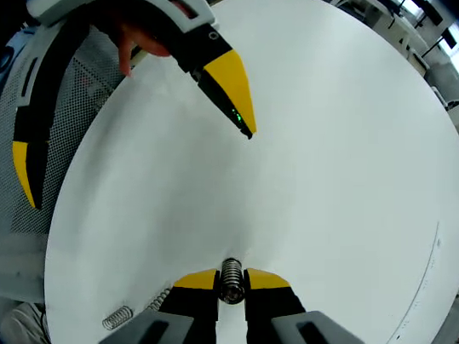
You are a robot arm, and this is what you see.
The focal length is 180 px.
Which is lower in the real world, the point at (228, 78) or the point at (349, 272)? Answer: It's the point at (349, 272).
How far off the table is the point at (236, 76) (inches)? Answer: It's 3.4 inches up.
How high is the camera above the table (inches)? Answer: It's 6.2 inches up.
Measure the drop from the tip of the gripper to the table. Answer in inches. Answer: The drop is 1.0 inches.
